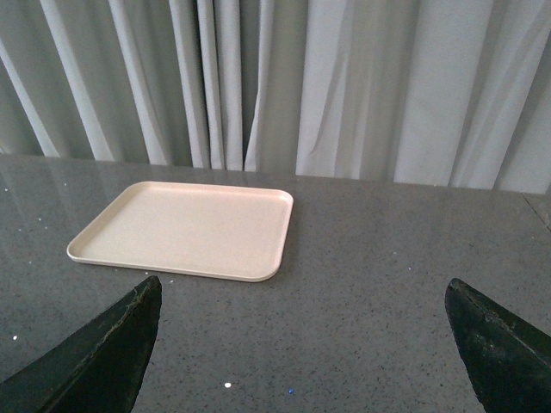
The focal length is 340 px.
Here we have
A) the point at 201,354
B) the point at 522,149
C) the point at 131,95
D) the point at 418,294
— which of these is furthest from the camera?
the point at 131,95

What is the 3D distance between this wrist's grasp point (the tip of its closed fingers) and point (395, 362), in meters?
0.296

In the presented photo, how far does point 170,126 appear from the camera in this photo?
716 millimetres

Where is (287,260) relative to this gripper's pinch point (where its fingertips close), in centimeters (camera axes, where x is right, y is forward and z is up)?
(0.9, 37.6, -4.6)

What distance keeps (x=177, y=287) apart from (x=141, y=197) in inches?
10.18

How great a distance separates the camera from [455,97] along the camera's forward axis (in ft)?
1.768

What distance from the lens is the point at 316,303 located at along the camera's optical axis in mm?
409

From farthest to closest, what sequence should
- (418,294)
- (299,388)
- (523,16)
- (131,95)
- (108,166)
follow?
(108,166) → (131,95) → (523,16) → (418,294) → (299,388)

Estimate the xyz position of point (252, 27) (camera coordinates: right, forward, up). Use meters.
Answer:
(-0.038, 0.560, 0.302)

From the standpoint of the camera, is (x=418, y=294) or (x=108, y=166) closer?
(x=418, y=294)

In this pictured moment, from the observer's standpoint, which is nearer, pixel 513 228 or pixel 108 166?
pixel 513 228

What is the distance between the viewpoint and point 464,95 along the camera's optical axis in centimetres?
53.3

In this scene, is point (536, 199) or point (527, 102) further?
point (536, 199)

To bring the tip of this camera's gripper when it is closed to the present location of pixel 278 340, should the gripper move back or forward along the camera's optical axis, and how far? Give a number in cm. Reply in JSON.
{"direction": "forward", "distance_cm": 26.6}

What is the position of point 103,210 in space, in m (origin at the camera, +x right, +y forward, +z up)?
(-0.299, 0.592, 0.001)

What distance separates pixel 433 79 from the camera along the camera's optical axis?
534 millimetres

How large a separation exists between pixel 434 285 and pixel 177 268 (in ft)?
1.087

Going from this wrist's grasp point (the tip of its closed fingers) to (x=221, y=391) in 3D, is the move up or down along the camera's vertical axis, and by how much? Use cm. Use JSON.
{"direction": "down", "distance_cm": 14.7}

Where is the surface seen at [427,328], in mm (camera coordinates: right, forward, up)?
(168, 377, -130)

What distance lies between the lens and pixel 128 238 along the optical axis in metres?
0.519

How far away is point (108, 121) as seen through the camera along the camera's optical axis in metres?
0.718

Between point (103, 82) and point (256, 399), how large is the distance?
2.152 feet

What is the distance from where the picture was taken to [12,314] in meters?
0.399

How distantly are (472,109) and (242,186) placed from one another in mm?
416

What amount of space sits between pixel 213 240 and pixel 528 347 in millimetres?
468

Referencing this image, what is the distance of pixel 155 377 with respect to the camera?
0.331 metres

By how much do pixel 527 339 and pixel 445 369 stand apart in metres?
0.314
